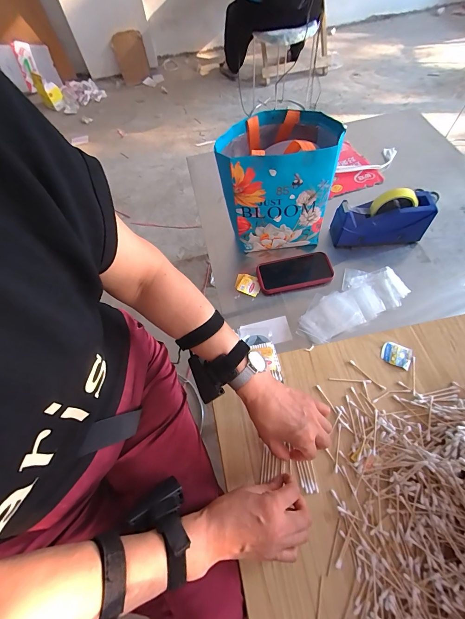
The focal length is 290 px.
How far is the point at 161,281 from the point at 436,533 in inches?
19.41

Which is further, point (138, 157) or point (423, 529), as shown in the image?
point (138, 157)

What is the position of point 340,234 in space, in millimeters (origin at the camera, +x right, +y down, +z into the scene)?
(259, -179, 682)

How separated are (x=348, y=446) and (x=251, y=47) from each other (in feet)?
8.853

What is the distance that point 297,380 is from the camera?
50.4 centimetres

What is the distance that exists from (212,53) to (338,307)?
8.498 ft

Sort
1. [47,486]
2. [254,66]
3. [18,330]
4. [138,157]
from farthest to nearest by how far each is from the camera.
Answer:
[254,66]
[138,157]
[47,486]
[18,330]

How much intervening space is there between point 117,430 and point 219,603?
25.5 cm

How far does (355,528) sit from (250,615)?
0.173 metres

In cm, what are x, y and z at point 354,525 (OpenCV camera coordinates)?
(16.9, 29.9, 39.5)

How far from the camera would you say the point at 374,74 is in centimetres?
207.1

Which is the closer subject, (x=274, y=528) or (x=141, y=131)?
(x=274, y=528)

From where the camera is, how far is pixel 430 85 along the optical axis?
1966 millimetres

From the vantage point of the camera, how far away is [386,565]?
0.368 m

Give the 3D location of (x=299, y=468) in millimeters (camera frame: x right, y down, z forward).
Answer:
(102, 243, 435)

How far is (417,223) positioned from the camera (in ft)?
2.148

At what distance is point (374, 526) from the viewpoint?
0.394 metres

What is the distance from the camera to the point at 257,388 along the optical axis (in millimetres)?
377

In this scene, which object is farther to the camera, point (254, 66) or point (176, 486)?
point (254, 66)

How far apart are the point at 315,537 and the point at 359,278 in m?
0.506

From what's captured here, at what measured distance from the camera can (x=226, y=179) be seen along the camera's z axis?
0.578 meters

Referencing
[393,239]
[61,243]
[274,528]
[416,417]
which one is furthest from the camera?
[393,239]

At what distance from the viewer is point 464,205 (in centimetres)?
75.4
